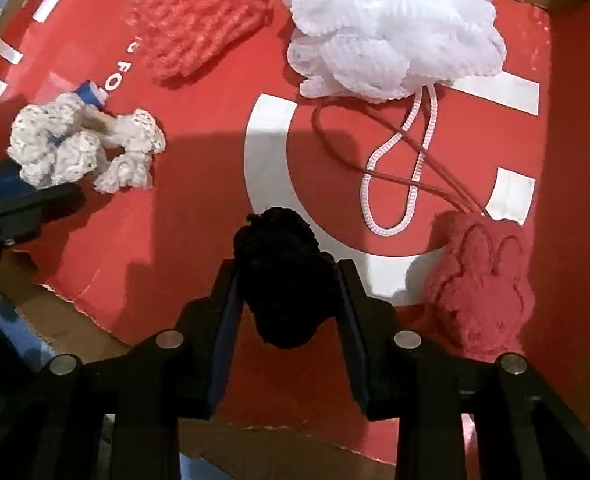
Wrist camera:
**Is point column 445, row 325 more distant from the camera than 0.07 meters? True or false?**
true

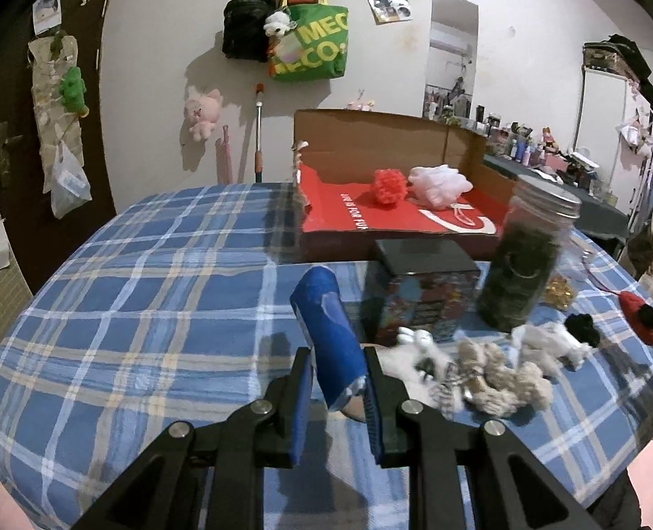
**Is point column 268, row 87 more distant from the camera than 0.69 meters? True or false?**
true

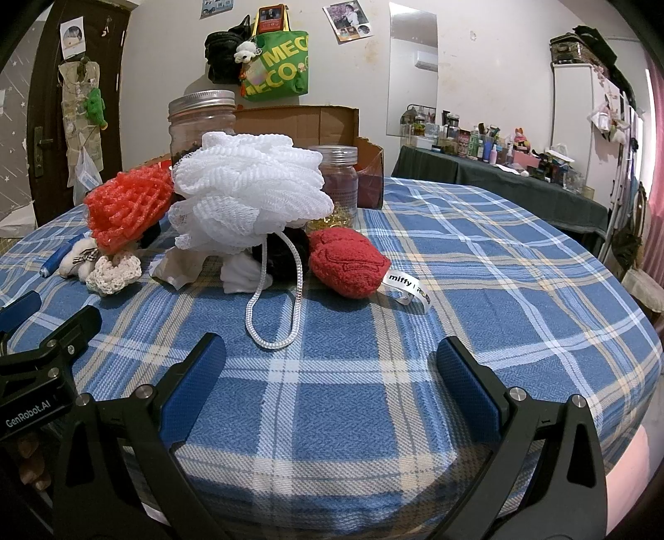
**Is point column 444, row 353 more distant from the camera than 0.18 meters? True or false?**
false

